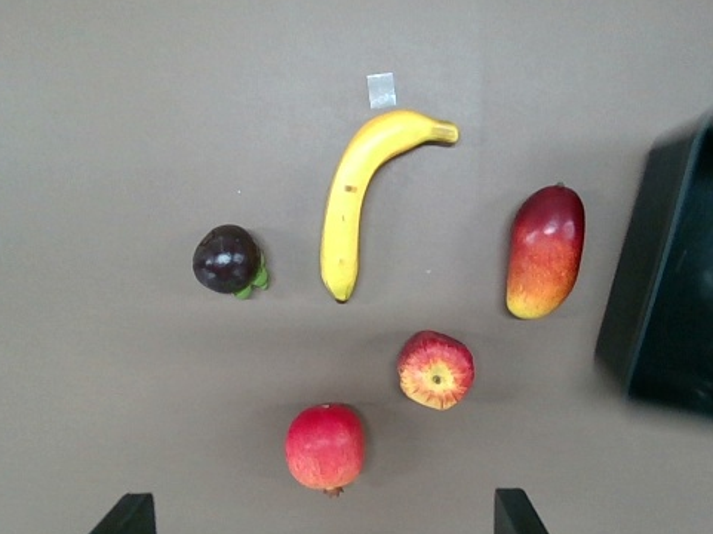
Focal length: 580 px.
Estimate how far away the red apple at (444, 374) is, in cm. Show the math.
Physical size ≈ 6.8 cm
Edges: (400, 352), (469, 387)
Apparent size = sqrt((469 - 400)^2 + (387 - 352)^2) = 77 px
Distance = focal length * physical size / apparent size = 580 * 6.8 / 77 = 51.2 cm
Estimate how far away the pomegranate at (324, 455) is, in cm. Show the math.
Physical size ≈ 8.2 cm
Edges: (324, 404), (324, 493)
Apparent size = 493 - 404 = 89 px
Distance = focal length * physical size / apparent size = 580 * 8.2 / 89 = 53.4 cm
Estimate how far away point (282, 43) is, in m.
0.525
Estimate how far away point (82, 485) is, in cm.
60.4
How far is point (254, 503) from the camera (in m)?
0.600
